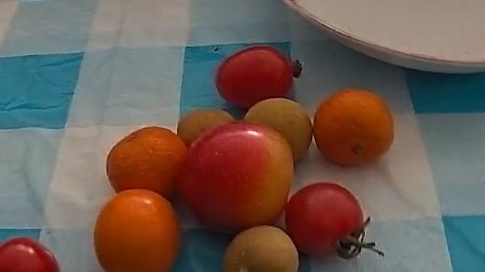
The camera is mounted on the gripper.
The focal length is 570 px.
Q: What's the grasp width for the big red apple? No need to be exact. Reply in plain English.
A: Probably around 4 cm.
